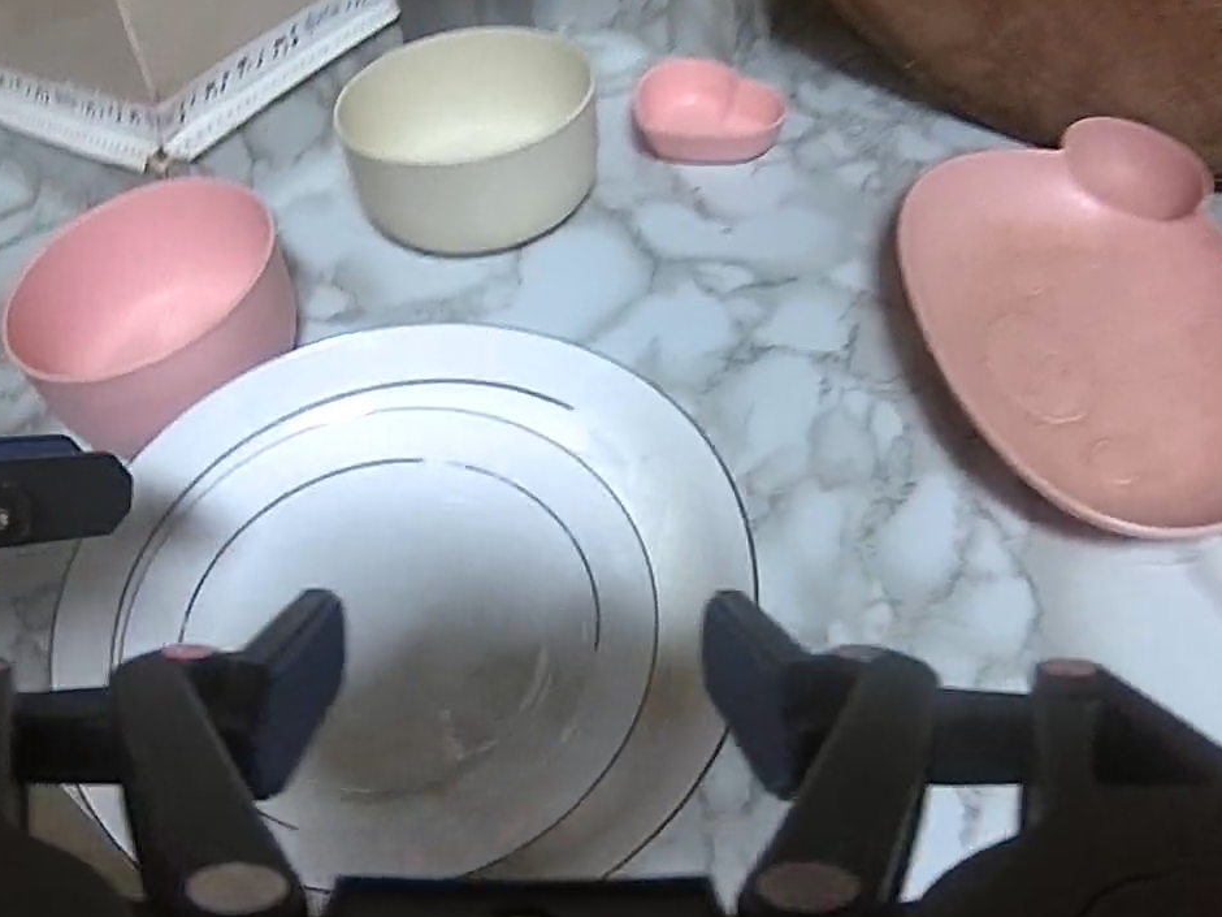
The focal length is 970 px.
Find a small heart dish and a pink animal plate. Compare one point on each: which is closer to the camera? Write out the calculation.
Small heart dish: at (706, 112), depth: about 46.5 cm
Pink animal plate: at (1132, 355), depth: about 32.7 cm
Depths: 32.7 < 46.5
Answer: pink animal plate
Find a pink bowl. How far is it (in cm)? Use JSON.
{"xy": [147, 310], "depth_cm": 40.2}
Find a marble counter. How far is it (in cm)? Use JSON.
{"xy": [809, 331], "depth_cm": 36.2}
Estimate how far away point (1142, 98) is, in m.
0.373
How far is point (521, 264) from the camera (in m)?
0.409
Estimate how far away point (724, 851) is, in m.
0.225
